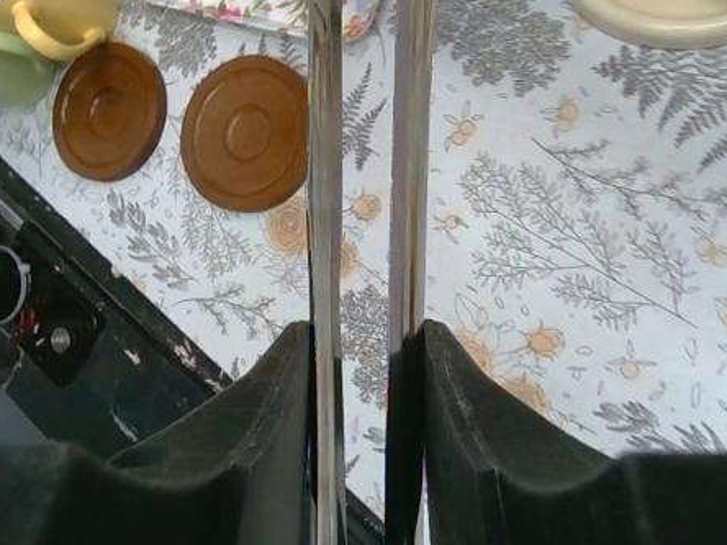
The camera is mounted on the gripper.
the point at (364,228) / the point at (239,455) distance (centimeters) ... 34.7
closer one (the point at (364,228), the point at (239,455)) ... point at (239,455)
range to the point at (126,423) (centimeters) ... 49.5
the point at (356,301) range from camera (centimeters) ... 42.0
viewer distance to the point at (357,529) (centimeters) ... 41.5
